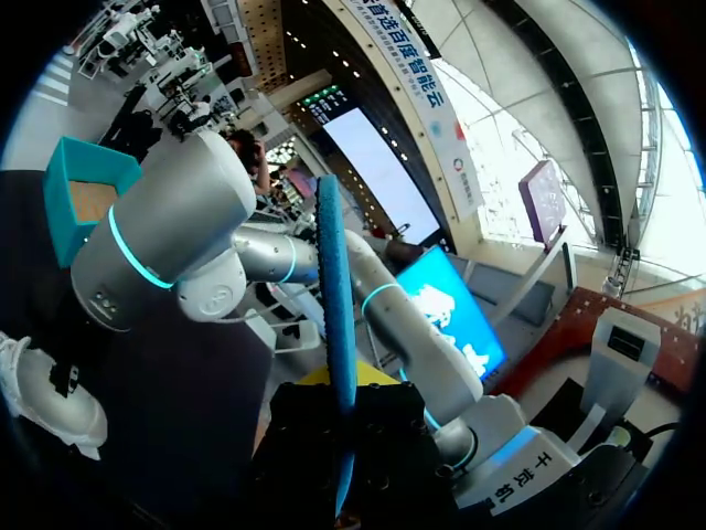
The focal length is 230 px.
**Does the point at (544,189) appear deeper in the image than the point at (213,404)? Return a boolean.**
true

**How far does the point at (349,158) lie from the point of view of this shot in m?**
7.02

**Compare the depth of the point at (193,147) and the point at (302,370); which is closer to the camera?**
point at (193,147)

